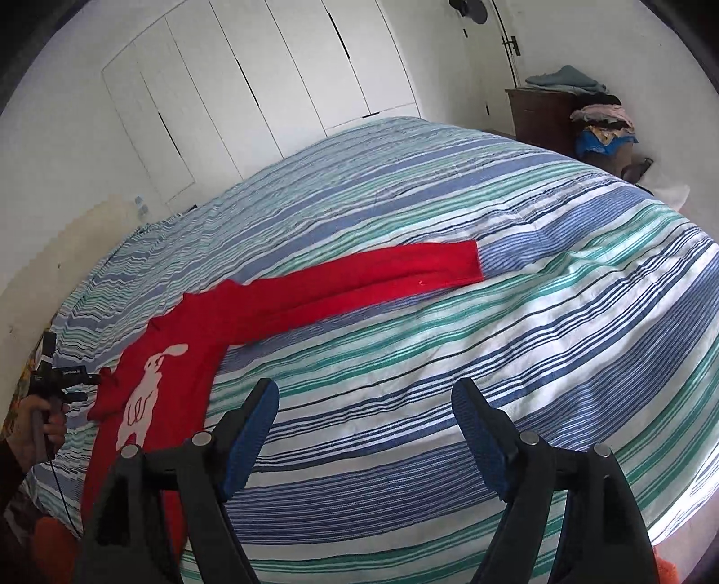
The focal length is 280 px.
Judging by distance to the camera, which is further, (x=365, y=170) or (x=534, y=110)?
(x=534, y=110)

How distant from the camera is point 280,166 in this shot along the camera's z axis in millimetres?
1209

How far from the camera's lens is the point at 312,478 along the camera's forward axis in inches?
6.93

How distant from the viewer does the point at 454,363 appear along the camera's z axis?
0.676ft

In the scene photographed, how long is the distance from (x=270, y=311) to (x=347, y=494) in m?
0.249

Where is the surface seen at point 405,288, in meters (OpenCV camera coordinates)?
(0.043, -0.023, 0.286)

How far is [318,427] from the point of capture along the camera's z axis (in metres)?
0.209

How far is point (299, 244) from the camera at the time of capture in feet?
1.472

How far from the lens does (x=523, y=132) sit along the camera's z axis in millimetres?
1271

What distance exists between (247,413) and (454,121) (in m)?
2.701

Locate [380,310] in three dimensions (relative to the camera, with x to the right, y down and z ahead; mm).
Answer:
(17, 0, 279)

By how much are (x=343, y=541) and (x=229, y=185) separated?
2.551 metres

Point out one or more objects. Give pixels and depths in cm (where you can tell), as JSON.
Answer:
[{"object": "striped bed", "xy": [450, 360], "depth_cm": 20.9}, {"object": "sweater", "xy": [180, 342]}, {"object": "dark dresser", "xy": [539, 112], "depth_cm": 106.0}]

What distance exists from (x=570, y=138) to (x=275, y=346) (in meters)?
1.764

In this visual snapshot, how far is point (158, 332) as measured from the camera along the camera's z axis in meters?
0.476

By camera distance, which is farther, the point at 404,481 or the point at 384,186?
the point at 384,186

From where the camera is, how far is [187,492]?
0.048 meters

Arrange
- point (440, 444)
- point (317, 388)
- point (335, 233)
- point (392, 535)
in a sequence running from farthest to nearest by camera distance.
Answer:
1. point (335, 233)
2. point (317, 388)
3. point (440, 444)
4. point (392, 535)
